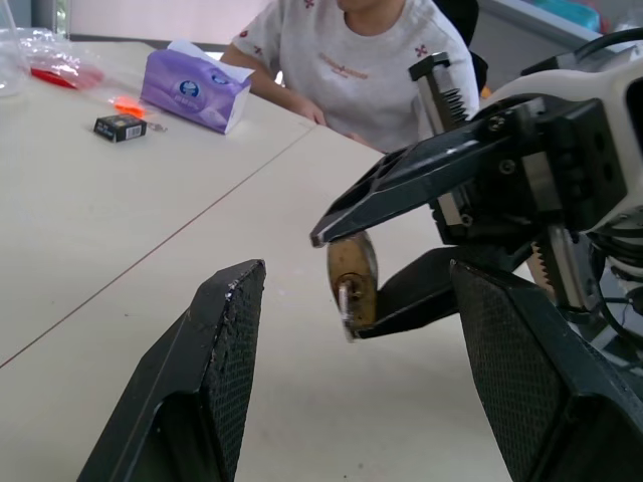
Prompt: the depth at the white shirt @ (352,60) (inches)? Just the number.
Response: 33.2

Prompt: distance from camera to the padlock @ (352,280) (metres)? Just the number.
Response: 0.127

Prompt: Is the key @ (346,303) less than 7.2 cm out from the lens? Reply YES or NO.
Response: NO

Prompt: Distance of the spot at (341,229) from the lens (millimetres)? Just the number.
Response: 105

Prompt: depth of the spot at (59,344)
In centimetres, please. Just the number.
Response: 20.5

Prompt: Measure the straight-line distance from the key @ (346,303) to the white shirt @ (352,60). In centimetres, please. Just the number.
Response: 82.4

